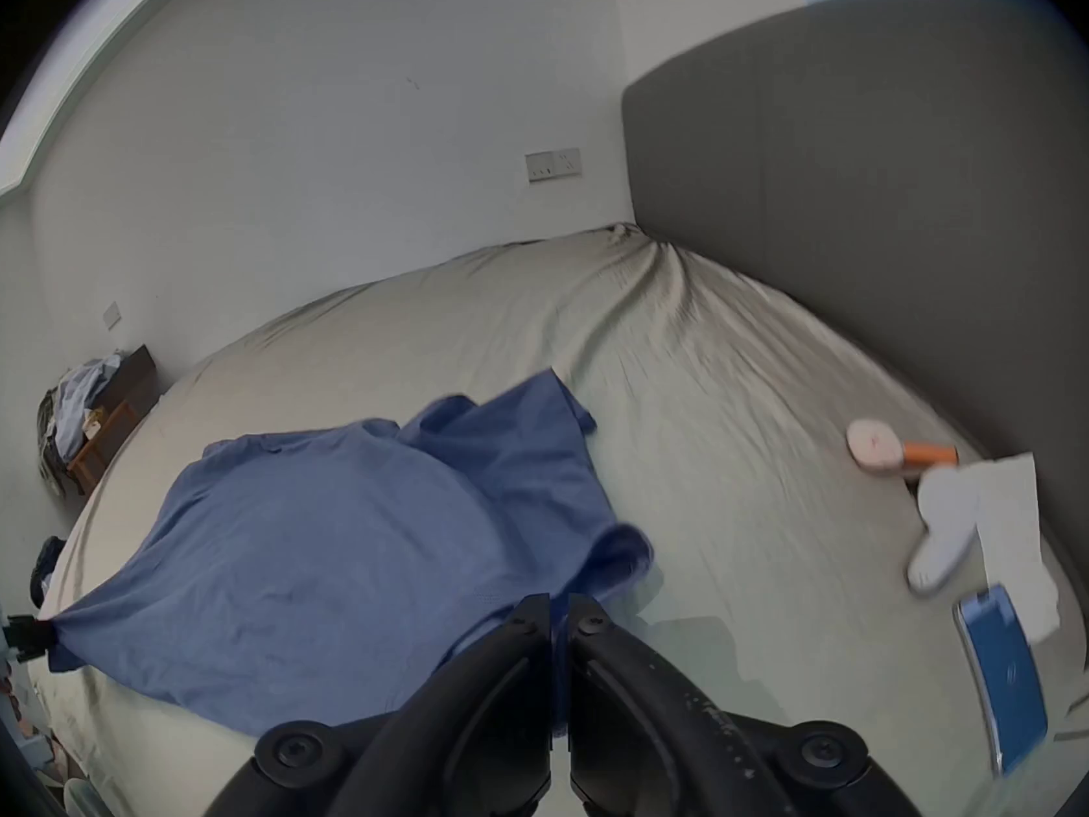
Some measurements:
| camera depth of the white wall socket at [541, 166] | 98 centimeters |
